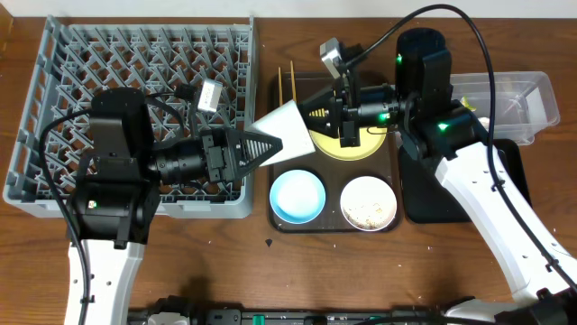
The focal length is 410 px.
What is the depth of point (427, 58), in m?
0.48
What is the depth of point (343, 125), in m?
0.58
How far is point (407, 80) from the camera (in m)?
0.52
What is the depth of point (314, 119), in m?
0.60
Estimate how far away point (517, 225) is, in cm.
43.7
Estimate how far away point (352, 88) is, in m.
0.57
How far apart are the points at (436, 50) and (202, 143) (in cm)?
30.0
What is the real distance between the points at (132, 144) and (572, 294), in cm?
51.3
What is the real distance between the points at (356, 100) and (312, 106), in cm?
6.7
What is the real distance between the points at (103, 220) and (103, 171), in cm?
6.6
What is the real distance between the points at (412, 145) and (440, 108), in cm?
6.7
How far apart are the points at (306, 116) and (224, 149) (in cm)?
16.2
